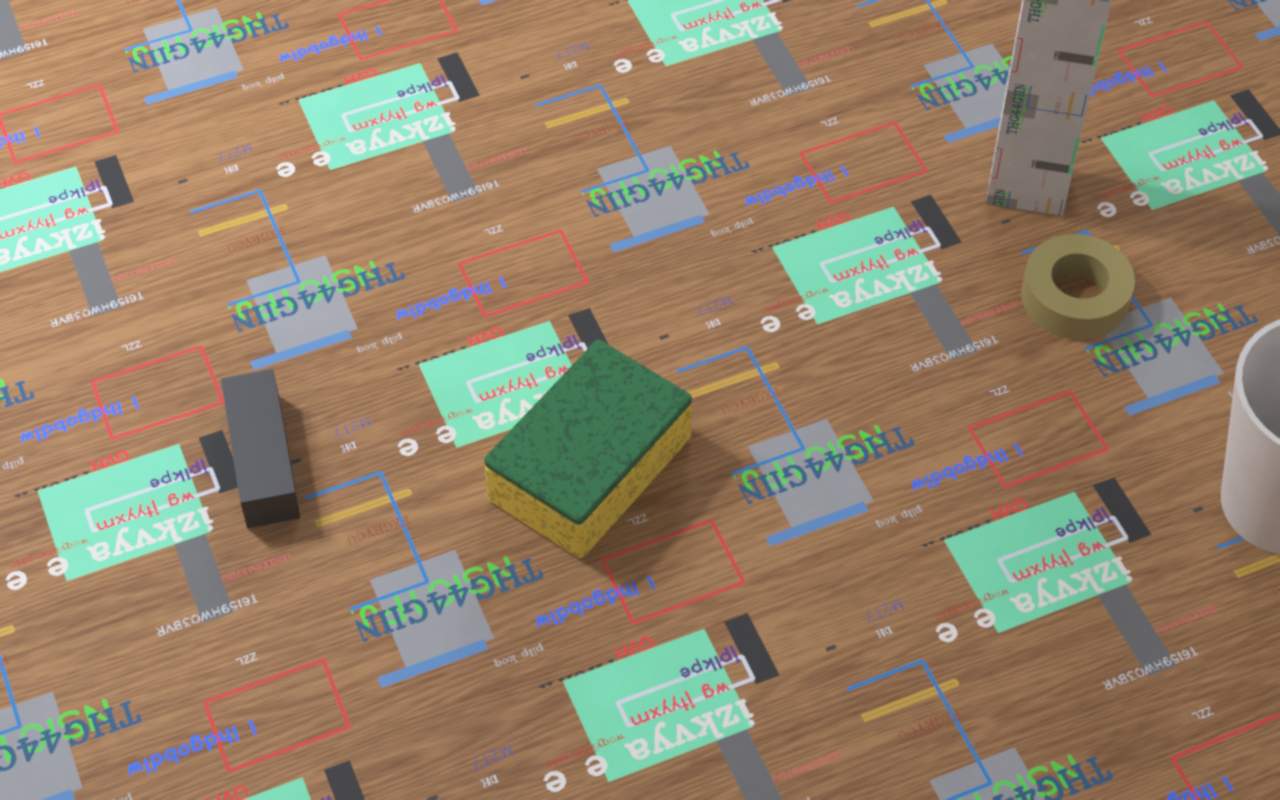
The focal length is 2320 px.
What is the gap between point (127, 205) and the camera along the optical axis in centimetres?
133.7

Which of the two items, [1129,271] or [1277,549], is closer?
[1277,549]

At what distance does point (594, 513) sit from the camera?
46.37 inches

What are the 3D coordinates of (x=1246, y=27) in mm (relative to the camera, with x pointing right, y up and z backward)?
(371, 228, -1419)

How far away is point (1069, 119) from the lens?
126.7 cm

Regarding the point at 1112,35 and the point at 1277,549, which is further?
the point at 1112,35

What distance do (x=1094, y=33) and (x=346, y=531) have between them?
18.47 inches

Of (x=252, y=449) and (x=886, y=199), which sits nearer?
(x=252, y=449)

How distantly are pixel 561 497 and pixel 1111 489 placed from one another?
29.2 cm

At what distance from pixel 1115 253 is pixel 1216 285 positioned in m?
0.06

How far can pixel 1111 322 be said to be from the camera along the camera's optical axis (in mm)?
1275

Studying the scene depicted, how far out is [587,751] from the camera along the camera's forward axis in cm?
113.4

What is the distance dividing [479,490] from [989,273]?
0.32 metres

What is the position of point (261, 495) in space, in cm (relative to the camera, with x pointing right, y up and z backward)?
(-19.4, -4.9, -119.1)

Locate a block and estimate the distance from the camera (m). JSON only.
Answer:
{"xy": [260, 449], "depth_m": 1.208}

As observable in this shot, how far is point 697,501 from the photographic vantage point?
47.98 inches

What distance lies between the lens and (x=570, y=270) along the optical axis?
1309mm

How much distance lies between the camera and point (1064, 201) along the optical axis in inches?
52.01
